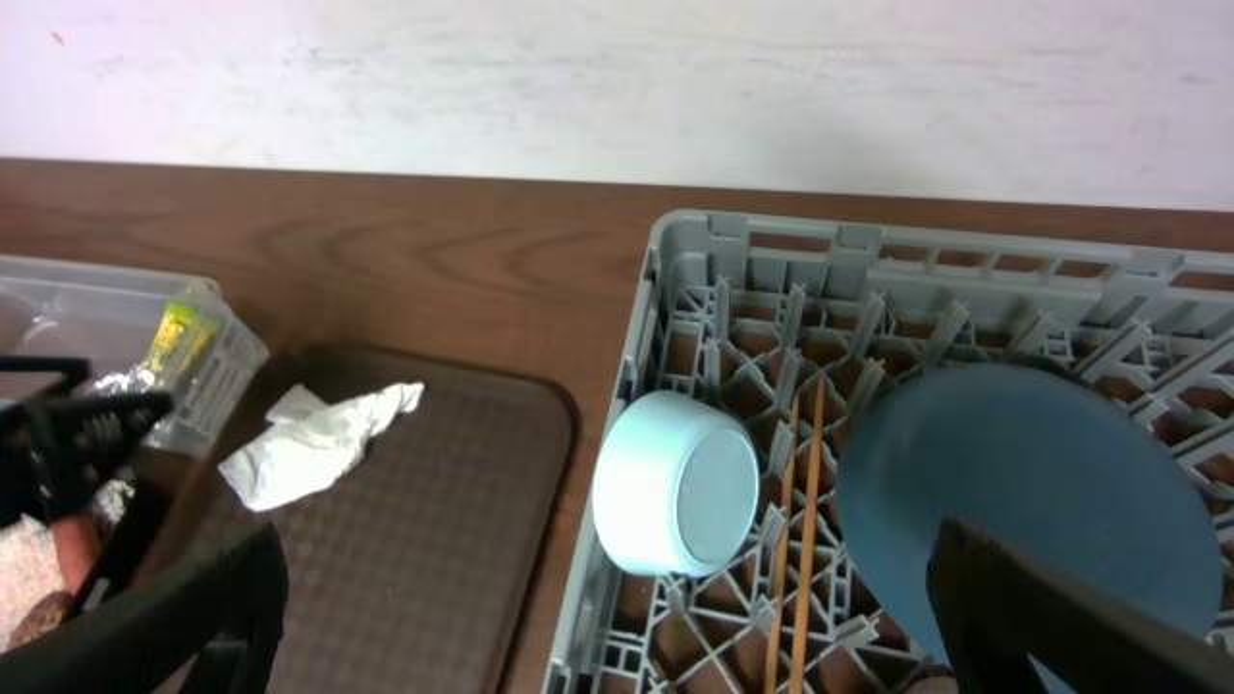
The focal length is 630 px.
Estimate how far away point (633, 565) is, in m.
0.375
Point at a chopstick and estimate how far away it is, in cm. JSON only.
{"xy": [791, 465], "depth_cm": 45.2}
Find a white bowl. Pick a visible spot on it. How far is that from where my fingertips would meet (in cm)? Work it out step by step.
Where the fingertips would meet: at (609, 573), depth ≈ 9.5 cm
White bowl: at (675, 484), depth ≈ 35.2 cm
Ahead = object depth - fingertip depth = 35.2 - 9.5 = 25.7 cm
Right of the fingertips ≈ 3.6 cm
Down from the fingertips ≈ 4.4 cm
Total distance = √(ahead² + right² + down²) = √(25.7² + 3.6² + 4.4²) = 26.3 cm
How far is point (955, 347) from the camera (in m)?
0.478
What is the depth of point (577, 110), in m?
0.572
